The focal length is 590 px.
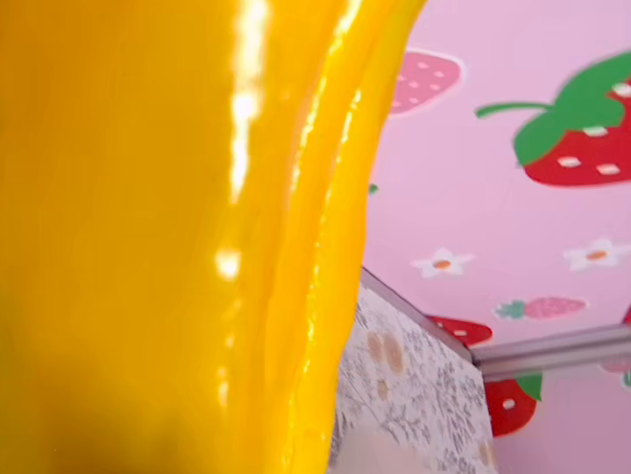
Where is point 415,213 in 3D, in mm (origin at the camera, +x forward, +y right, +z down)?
(635, 90, -22)

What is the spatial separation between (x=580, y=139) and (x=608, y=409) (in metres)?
0.440

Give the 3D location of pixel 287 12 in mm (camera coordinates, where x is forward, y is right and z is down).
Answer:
(50, -3, -18)

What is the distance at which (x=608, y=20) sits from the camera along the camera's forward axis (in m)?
0.455

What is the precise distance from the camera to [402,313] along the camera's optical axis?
2.391 ft

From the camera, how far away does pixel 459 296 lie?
2.604 ft

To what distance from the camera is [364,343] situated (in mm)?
624

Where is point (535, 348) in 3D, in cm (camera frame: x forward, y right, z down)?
(91.4, 27.5, 13.7)

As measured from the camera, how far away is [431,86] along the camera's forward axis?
490 millimetres

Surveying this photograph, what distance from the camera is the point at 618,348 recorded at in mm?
876

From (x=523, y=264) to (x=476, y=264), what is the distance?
0.158 feet

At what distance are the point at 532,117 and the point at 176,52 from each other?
1.701 feet

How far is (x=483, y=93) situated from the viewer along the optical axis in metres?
0.501

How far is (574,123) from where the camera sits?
1.781 feet

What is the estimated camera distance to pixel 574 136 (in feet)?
1.819

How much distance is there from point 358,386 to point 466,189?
0.199 metres
